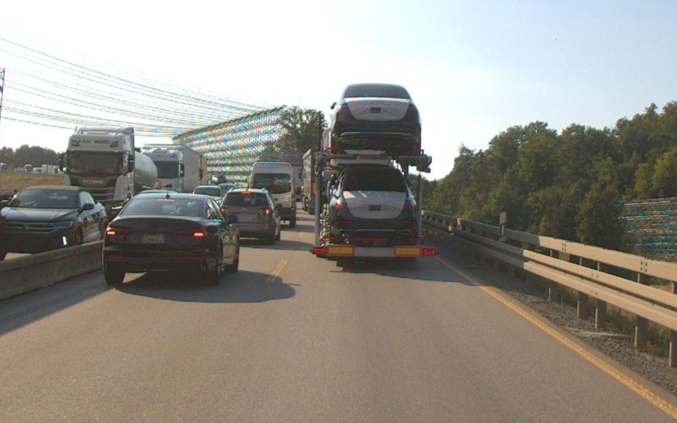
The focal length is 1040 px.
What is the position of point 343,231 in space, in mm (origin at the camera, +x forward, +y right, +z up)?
(20874, 105, -390)

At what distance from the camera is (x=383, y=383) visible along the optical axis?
8408 millimetres

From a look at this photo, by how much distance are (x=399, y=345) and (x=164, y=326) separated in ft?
9.49

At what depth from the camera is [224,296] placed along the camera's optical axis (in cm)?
1547

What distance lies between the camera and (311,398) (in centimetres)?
787

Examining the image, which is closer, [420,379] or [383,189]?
[420,379]

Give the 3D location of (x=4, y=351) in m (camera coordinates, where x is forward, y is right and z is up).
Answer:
(10.15, -3.20, -1.28)

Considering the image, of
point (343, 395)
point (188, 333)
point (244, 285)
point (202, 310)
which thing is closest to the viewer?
point (343, 395)

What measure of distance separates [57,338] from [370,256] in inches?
411

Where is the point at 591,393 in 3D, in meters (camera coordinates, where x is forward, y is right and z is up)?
(8.10, 1.98, -1.36)

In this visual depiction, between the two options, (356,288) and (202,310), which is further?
(356,288)

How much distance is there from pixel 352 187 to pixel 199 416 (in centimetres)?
1432

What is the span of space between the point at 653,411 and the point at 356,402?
2.14 m

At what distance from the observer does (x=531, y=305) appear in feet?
47.6

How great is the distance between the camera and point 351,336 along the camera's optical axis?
36.9 feet

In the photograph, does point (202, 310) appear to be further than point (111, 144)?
No

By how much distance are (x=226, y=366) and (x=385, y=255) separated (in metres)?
11.9

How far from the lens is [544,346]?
10.6m

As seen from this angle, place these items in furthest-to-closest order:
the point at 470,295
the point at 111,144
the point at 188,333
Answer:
the point at 111,144 > the point at 470,295 > the point at 188,333

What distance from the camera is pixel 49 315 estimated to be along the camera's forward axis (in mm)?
12836

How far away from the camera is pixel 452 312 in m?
13.9

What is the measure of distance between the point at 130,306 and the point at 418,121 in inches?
343

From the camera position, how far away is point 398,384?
841 centimetres
